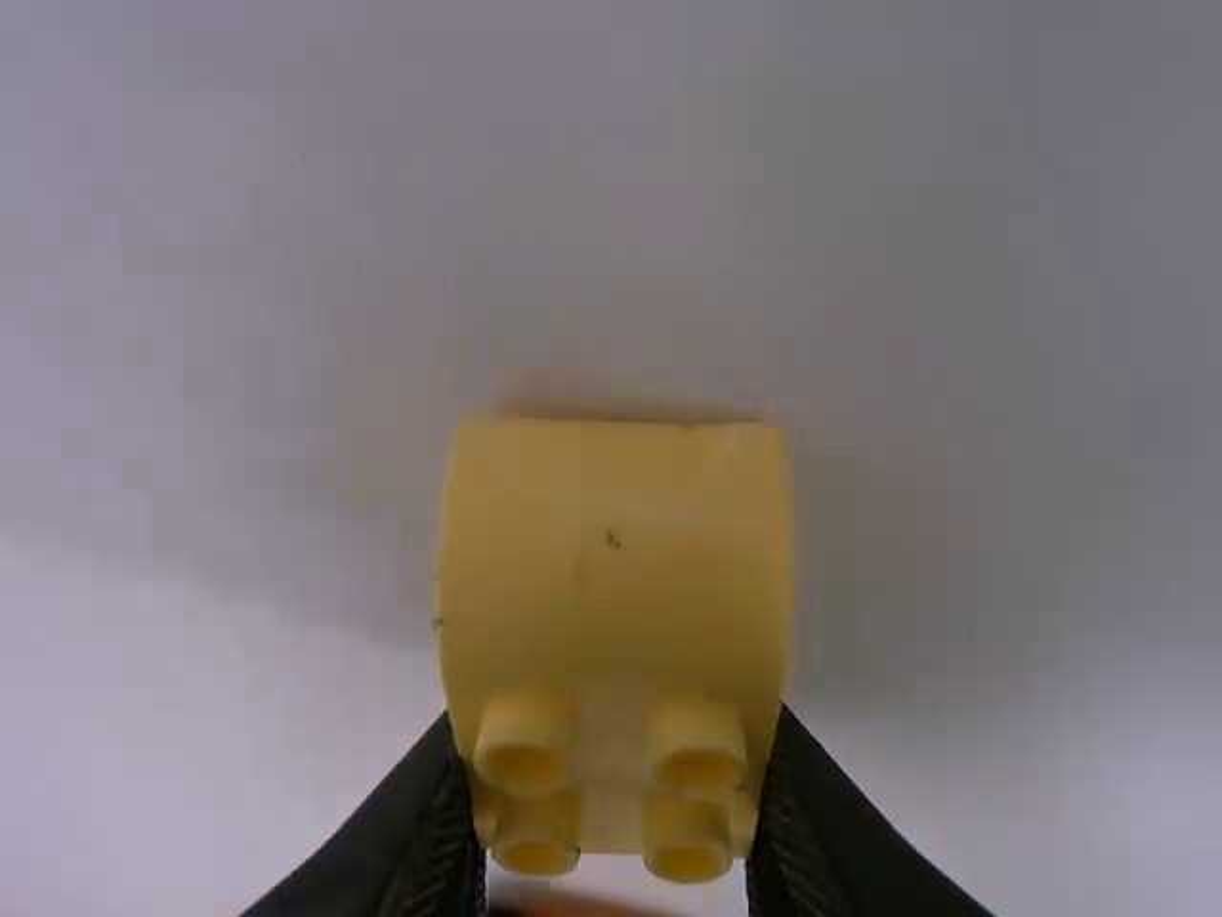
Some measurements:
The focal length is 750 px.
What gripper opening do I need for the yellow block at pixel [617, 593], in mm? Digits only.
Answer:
32
